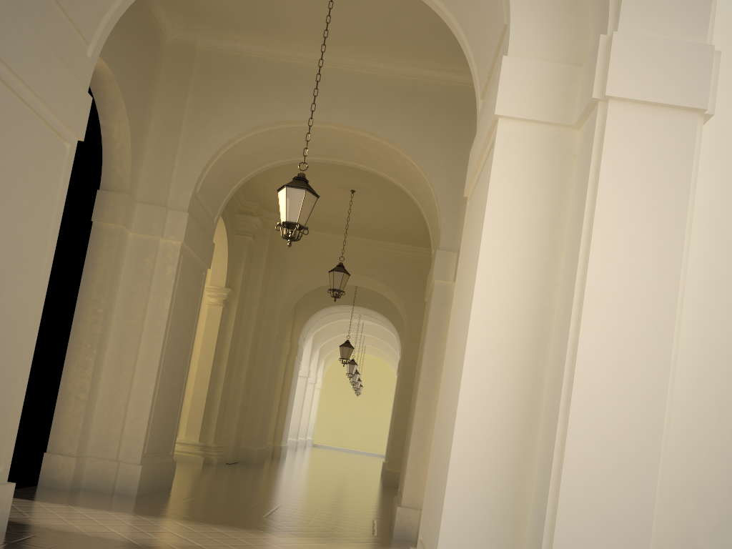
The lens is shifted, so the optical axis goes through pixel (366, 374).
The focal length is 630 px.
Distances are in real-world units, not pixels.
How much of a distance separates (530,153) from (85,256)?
21.1ft

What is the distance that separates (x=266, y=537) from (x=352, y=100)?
6.15m

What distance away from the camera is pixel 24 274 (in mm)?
5237

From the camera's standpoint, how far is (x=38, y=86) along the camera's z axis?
498cm

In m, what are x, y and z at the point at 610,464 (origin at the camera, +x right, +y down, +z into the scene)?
(1.42, 0.52, 3.62)

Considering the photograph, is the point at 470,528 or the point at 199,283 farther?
the point at 199,283

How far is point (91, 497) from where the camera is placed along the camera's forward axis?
7.82m

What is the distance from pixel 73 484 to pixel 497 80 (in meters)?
6.96

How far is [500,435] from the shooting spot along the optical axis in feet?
13.3

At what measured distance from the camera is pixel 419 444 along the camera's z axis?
851cm

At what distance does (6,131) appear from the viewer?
4.73 metres

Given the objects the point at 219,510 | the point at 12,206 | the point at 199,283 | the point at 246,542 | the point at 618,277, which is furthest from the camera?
the point at 199,283

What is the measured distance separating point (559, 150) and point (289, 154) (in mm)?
6670

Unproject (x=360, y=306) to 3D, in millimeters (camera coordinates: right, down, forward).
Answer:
(-188, -2381, 21901)

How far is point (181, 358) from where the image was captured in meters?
9.58

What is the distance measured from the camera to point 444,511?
4.00 meters

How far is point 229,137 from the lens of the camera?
29.4 feet

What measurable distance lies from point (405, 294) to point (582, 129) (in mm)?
13215

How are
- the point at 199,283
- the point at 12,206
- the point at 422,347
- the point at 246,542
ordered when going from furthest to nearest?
the point at 199,283 → the point at 422,347 → the point at 246,542 → the point at 12,206

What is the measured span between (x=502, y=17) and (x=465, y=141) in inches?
174

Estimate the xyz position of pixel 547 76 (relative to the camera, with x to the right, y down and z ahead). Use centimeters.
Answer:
(122, -202, 423)
